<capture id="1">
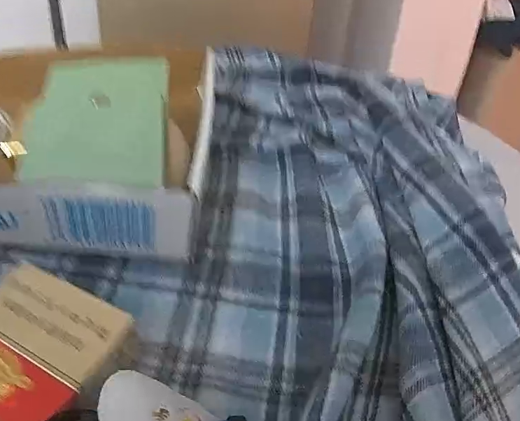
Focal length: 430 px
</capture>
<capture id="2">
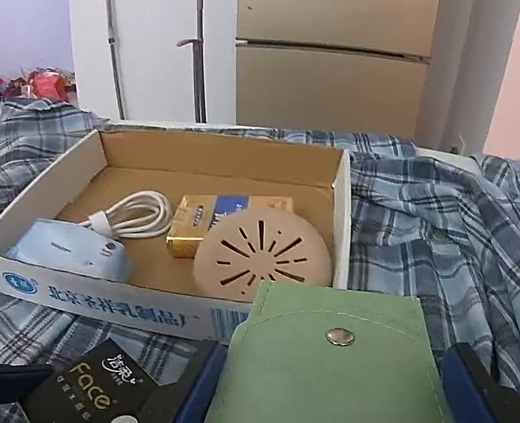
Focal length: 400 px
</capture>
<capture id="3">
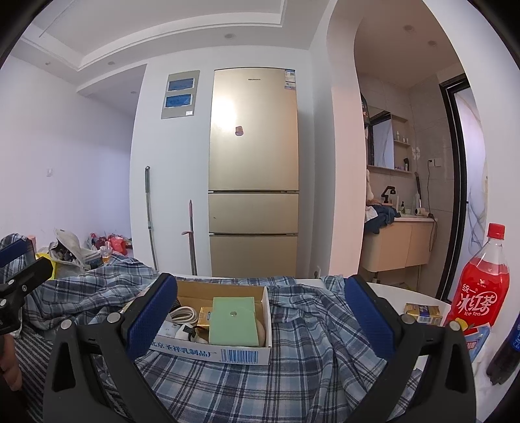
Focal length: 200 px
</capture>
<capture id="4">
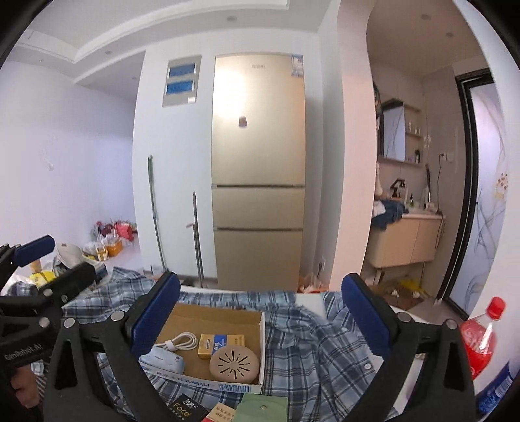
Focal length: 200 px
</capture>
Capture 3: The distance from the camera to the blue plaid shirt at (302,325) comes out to 30.5 cm.
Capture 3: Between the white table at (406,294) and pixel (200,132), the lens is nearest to the white table at (406,294).
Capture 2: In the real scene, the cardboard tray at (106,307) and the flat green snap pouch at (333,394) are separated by 15.5 cm, point to point.
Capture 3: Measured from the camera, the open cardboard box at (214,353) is 21.7 cm away.
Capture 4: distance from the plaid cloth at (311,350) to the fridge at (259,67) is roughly 127.7 cm
